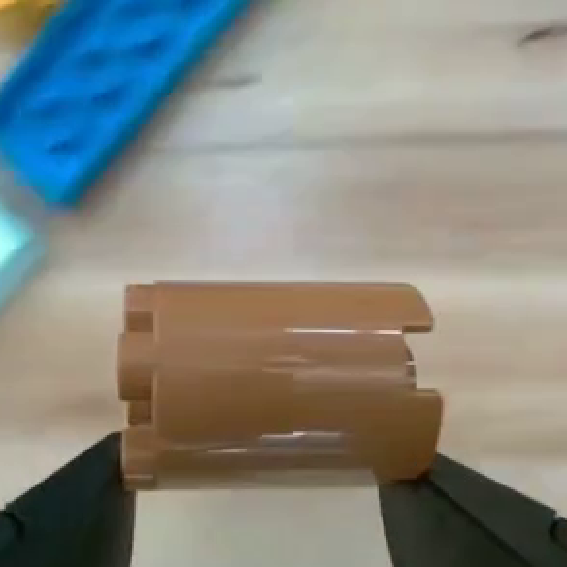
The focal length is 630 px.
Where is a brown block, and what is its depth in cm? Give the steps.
Position in the image: (280, 381)
Endpoints: (117, 387), (416, 379)
Apparent size = √((416 − 117)² + (387 − 379)²) = 299 px
True size ≈ 4.0 cm
Distance = focal length × true size / apparent size = 630 × 4.0 / 299 = 8.4 cm
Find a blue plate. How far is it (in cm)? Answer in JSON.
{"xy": [107, 88], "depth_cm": 15.1}
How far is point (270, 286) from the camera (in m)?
0.094
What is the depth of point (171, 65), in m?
0.149
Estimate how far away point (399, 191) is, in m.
0.152
